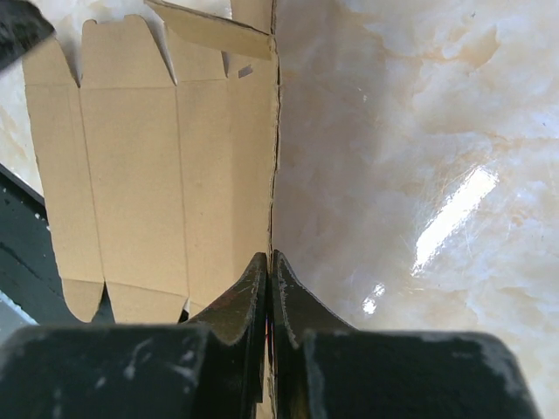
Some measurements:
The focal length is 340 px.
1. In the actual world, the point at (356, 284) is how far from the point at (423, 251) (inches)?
2.0 inches.
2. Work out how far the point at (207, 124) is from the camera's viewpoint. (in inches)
9.6 inches.
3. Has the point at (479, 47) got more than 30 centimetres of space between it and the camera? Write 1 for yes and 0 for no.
0
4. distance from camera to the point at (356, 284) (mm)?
244 millimetres.
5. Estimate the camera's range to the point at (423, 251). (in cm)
22.3 centimetres.
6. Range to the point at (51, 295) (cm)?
34.4 centimetres.
